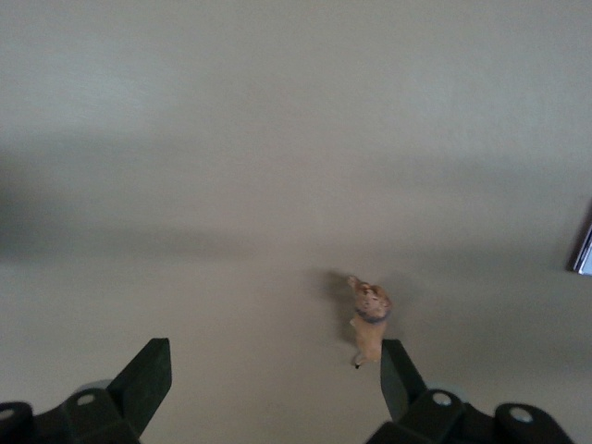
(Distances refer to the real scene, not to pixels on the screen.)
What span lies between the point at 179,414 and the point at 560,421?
45.7cm

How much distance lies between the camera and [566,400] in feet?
1.385

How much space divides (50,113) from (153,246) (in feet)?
0.513

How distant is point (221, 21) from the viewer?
1.036 feet

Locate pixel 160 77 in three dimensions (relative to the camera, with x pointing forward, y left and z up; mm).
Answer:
(327, 127, 137)

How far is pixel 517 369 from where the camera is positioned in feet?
1.348

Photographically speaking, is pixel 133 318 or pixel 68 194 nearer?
pixel 68 194

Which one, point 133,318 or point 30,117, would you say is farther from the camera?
point 133,318

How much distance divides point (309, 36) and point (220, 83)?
0.091 m

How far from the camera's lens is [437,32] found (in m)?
0.319

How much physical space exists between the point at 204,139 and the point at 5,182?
0.672 feet

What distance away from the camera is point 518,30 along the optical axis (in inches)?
12.56

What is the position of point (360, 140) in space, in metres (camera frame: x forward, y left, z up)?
(0.343, -0.059, 0.082)

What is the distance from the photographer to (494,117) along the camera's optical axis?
1.111 ft

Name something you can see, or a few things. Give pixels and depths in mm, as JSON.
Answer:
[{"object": "statue", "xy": [369, 319], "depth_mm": 322}]

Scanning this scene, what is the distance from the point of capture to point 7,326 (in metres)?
0.391

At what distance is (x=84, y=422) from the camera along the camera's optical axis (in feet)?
0.307

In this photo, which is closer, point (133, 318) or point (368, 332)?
point (368, 332)
